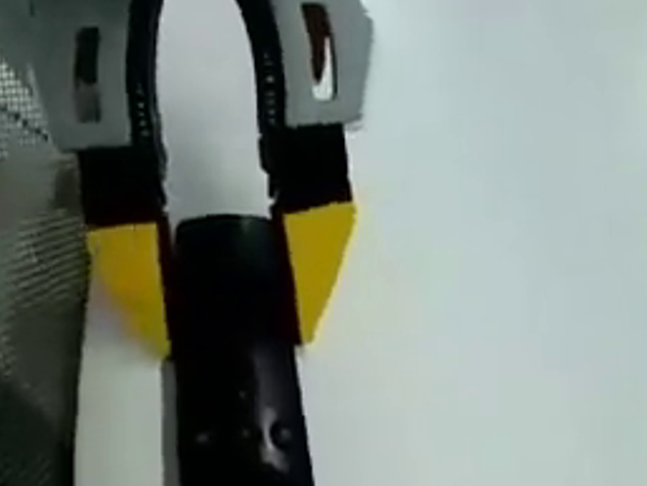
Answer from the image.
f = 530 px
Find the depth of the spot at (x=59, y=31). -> 12.7 cm
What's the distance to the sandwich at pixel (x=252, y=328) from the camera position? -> I don't see the sandwich anywhere in the frame.
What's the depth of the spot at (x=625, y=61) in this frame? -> 37.3 cm
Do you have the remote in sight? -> yes
